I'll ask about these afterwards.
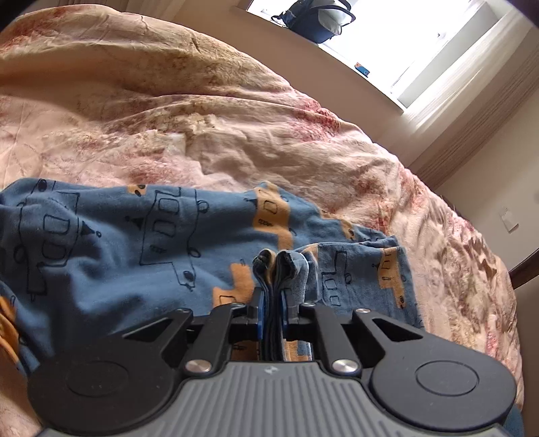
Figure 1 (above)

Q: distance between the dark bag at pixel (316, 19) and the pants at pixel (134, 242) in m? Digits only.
1.683

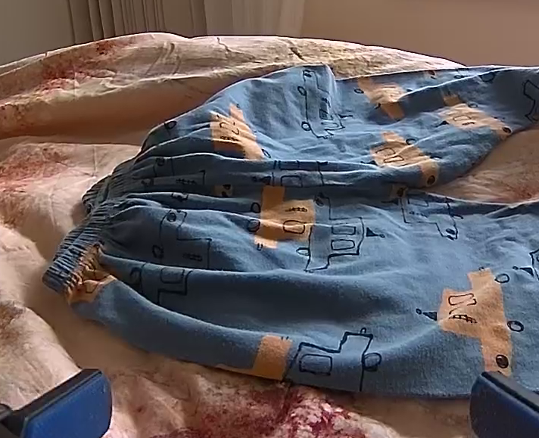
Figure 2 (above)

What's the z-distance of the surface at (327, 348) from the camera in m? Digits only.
0.258

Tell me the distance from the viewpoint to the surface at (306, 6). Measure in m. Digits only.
1.880

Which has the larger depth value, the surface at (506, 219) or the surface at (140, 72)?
surface at (140, 72)

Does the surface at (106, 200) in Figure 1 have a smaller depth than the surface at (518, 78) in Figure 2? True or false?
True

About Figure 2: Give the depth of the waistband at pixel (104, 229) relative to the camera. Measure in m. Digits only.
0.354

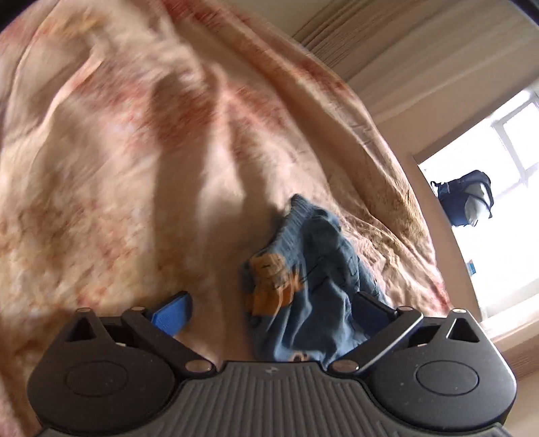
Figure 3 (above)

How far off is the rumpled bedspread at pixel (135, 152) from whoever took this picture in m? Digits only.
0.150

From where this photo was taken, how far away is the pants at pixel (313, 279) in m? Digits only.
0.183

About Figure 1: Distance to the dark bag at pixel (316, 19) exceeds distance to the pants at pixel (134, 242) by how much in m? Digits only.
0.963

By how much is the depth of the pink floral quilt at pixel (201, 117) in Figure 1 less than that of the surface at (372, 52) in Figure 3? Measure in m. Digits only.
1.058

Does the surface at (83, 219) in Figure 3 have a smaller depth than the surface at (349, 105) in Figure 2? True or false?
True

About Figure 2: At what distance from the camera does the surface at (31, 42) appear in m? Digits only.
2.064

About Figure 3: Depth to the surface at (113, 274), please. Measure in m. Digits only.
0.112

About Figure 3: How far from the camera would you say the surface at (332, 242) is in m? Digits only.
0.189

